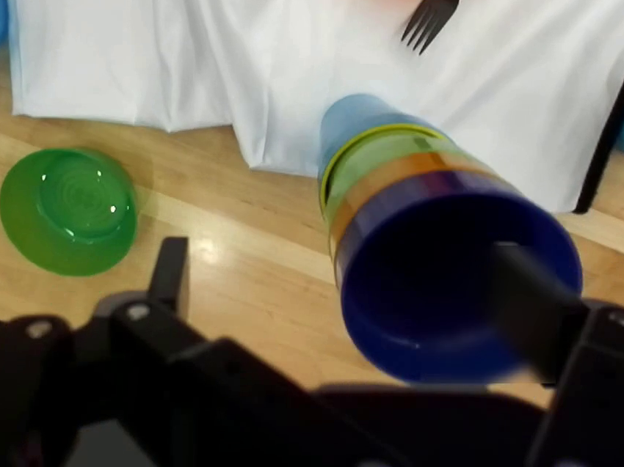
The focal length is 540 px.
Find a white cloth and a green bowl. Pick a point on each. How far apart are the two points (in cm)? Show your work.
White cloth: at (183, 33), depth: about 41.7 cm
Green bowl: at (68, 212), depth: about 50.5 cm
Gap across the image: about 18.3 cm
Depth gap = 50.5 - 41.7 = 8.8 cm
Total distance = sqrt(gap across the image^2 + depth gap^2) = sqrt(18.3^2 + 8.8^2) = 20.3 cm
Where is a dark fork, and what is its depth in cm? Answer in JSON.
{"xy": [437, 7], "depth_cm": 41.1}
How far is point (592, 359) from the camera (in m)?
0.094
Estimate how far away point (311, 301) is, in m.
0.523
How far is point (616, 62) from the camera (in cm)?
41.3
